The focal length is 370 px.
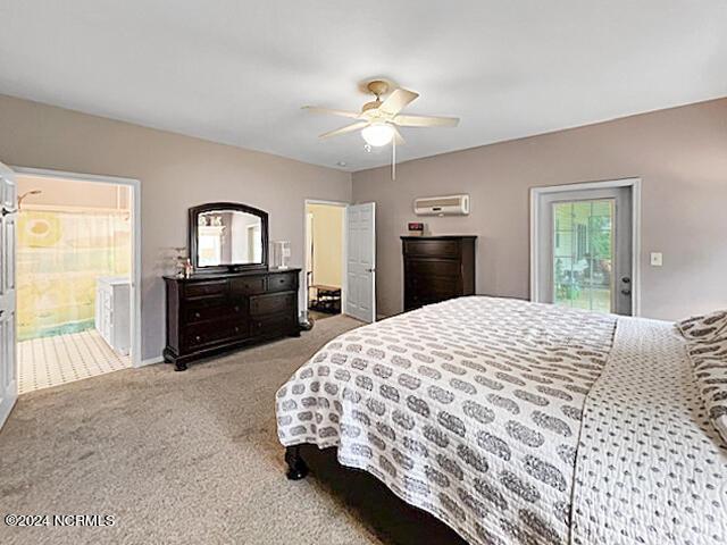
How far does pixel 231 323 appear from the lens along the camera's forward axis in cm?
423

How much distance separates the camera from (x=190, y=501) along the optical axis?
1886 mm

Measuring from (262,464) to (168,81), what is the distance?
2.81 metres

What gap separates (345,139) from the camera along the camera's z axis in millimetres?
4371

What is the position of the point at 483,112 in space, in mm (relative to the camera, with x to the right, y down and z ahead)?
(1139, -1516, 3486)

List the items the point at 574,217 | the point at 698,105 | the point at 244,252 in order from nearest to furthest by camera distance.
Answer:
1. the point at 698,105
2. the point at 574,217
3. the point at 244,252

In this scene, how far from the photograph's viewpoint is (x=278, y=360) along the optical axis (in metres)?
4.08

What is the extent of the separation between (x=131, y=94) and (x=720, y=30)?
13.3 ft

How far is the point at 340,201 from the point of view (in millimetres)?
6160

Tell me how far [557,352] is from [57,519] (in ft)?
8.47

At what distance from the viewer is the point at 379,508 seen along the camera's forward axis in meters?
1.82

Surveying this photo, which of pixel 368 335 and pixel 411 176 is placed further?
pixel 411 176

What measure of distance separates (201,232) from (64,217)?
9.04 feet

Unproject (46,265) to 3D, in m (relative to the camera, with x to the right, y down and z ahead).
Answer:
(-4.62, -0.11, 5.34)

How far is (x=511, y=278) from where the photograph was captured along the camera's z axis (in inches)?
176

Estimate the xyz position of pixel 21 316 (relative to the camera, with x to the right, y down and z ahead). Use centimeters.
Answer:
(-469, 60, 502)

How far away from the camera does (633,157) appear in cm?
355

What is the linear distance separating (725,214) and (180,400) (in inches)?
193

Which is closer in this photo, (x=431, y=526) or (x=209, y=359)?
(x=431, y=526)

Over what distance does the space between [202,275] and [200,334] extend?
0.68 meters

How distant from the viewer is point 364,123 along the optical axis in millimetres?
2885

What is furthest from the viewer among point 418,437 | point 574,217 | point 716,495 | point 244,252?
point 244,252

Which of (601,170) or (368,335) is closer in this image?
(368,335)
